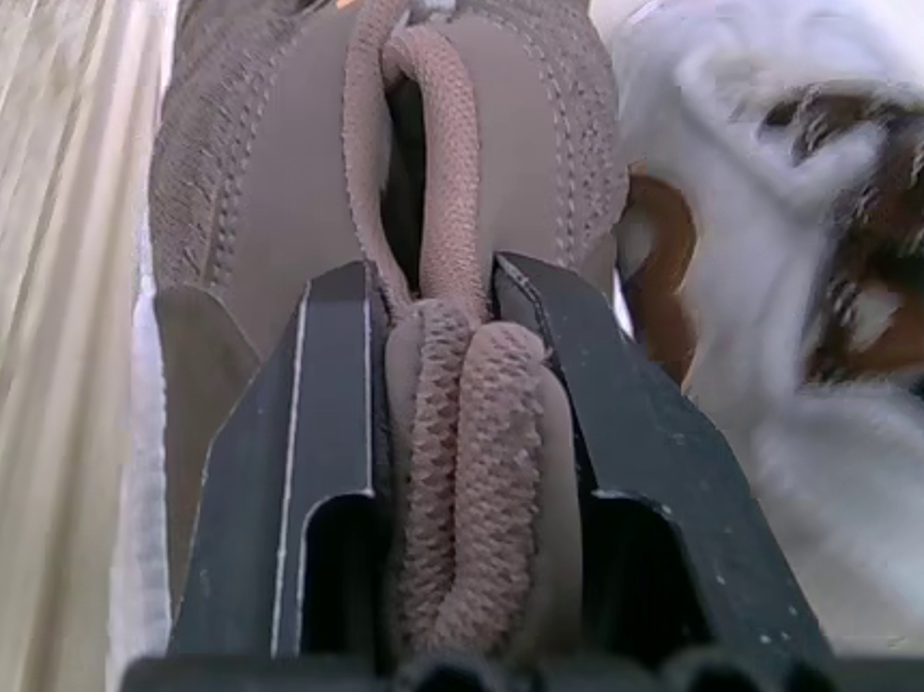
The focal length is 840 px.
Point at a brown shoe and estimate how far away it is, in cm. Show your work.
Location: (392, 95)
Edge pixels: (153, 162), (616, 214)
Size in pixels = √((616 - 153)² + (214 - 162)²) = 466 px
True size ≈ 6.5 cm
Depth = focal length × true size / size in pixels = 840 × 6.5 / 466 = 11.7 cm
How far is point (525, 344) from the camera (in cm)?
7.2
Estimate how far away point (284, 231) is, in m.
0.100
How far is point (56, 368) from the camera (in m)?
0.187
